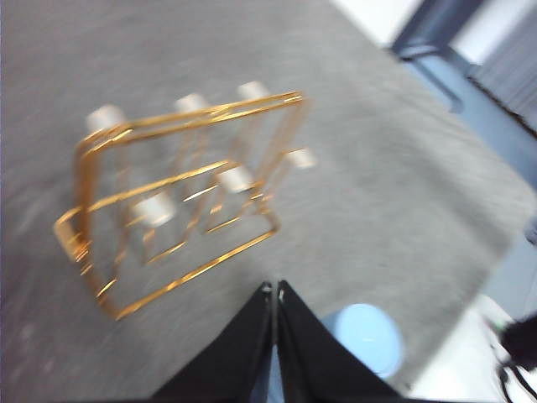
Q1. Under 16 centimeters from my fingertips to the blue cup at column 367, row 337? Answer in JSON.
A1. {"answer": false}

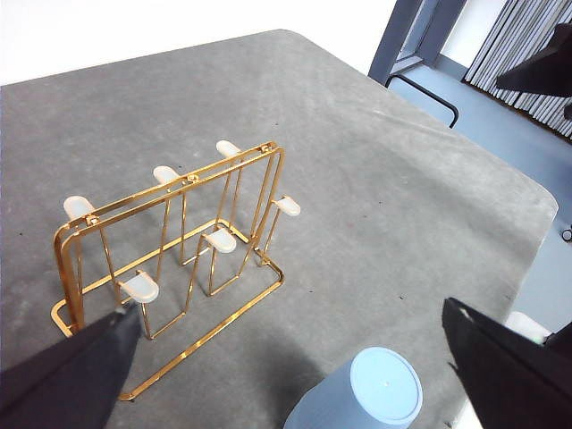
Q2. Under 10 centimeters from my fingertips to the top cup at column 384, row 386? Answer in JSON.
A2. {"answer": false}

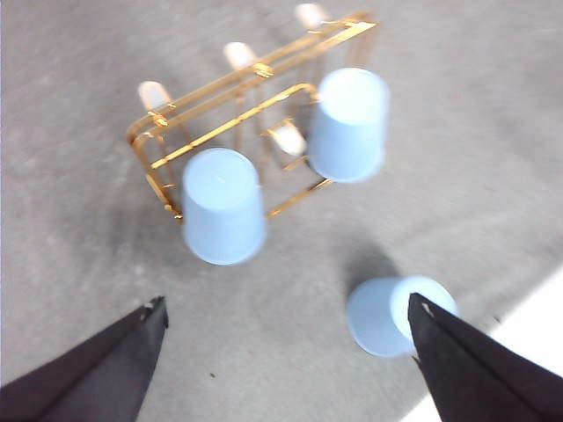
Q3. Under 10 centimeters from my fingertips to the loose cup at column 391, row 315? Answer in JSON.
A3. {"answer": false}

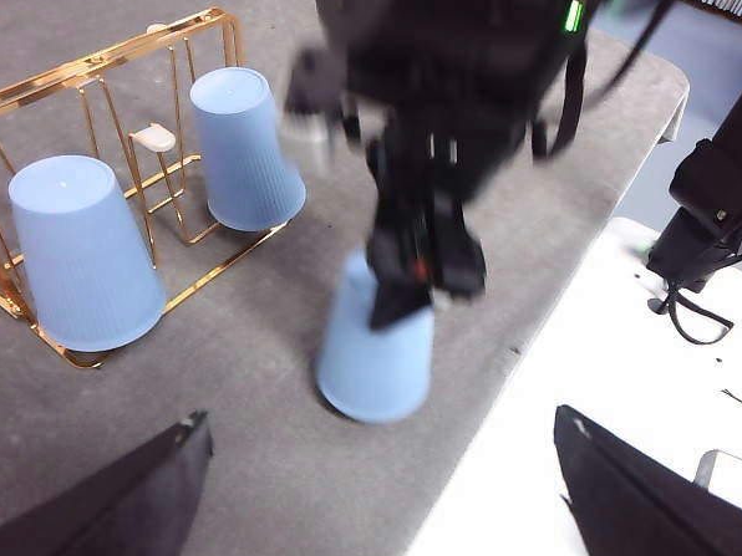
Q4. Under 39 centimeters from my fingertips to the held cup at column 372, row 351? Answer in JSON.
A4. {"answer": true}

